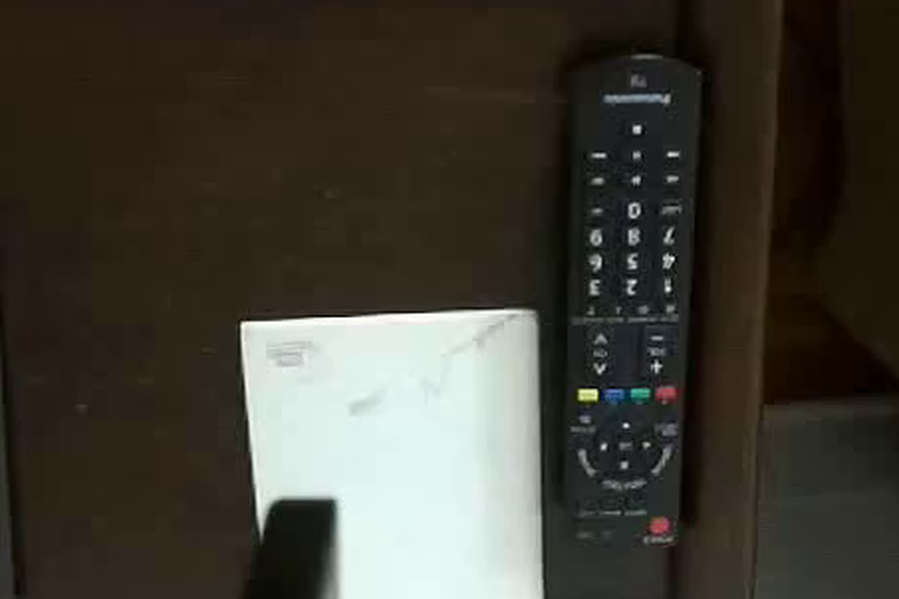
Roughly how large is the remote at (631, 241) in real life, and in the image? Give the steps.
True size ≈ 20.8 cm
Opposite edges: (626, 544), (635, 54)
Size in the image = √((635 − 626)² + (544 − 54)²) = 490 px
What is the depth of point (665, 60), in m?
0.560
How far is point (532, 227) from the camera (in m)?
0.593
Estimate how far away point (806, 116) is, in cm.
126.9
